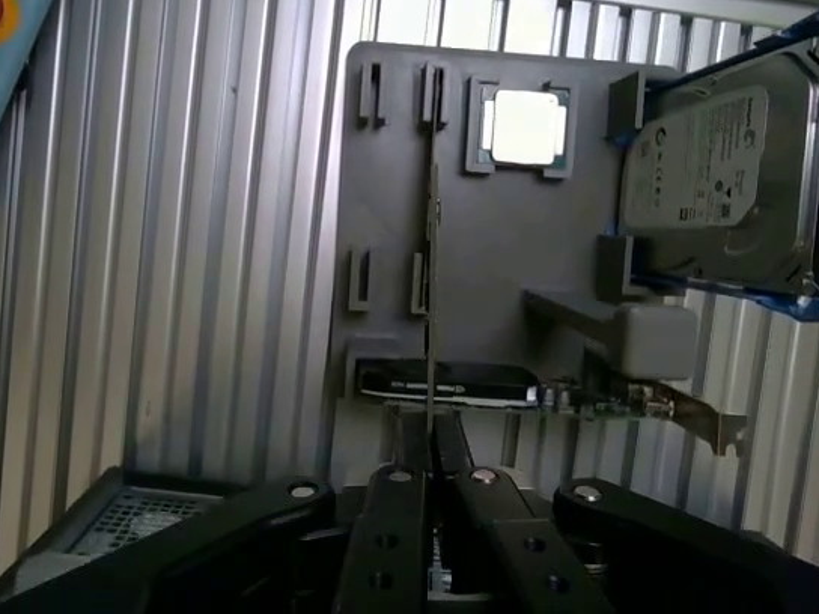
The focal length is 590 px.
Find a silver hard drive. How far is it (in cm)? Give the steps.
Pixel: (718, 178)
Edge pixels: (728, 285), (750, 58)
Span in pixels = √((750 − 728)² + (285 − 58)²) = 228 px
Real span ≈ 10.1 cm
Depth = focal length × real span / span in pixels = 590 × 10.1 / 228 = 26.1 cm
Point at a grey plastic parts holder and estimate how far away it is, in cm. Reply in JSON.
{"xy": [502, 270], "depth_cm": 36.3}
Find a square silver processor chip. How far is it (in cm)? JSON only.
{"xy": [523, 128], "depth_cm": 34.7}
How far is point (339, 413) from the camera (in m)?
0.37
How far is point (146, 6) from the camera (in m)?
0.35
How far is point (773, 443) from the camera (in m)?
0.39
